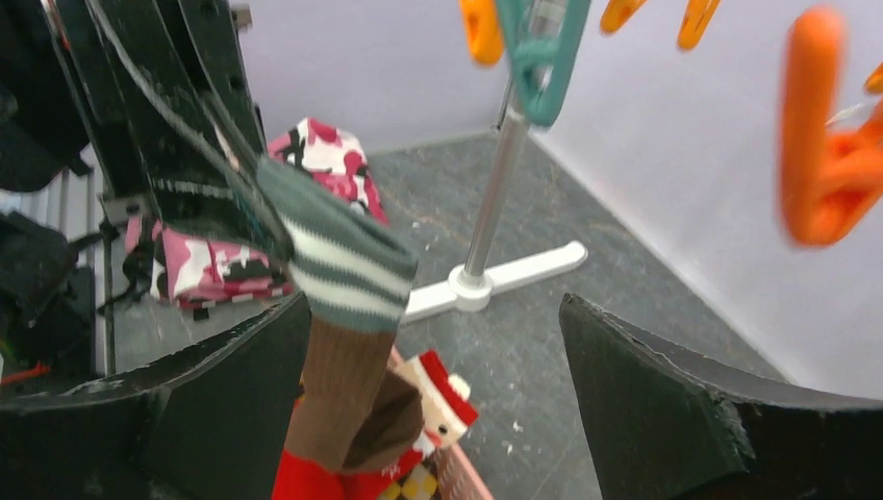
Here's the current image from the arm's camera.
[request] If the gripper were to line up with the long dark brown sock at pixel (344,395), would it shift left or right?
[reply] Relative to the end effector, the long dark brown sock at pixel (344,395) falls on the left.
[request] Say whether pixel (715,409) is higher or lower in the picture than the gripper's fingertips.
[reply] Pixel (715,409) is lower in the picture.
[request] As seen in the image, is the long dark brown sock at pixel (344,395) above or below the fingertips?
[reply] In the image, the long dark brown sock at pixel (344,395) is below the fingertips.
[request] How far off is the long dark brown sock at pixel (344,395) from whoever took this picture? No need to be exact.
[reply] The long dark brown sock at pixel (344,395) has a depth from the camera of 22cm.
